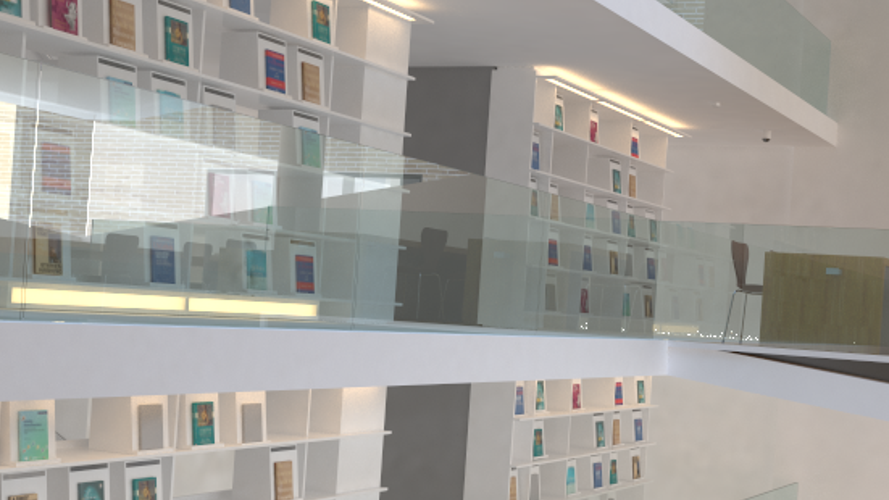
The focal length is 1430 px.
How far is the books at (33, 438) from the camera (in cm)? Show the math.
Edges: (32, 409), (32, 461)
Real size: about 21.1 cm
Size in the image = 461 - 409 = 52 px
Distance = focal length * real size / size in the image = 1430 * 21.1 / 52 = 580.3 cm
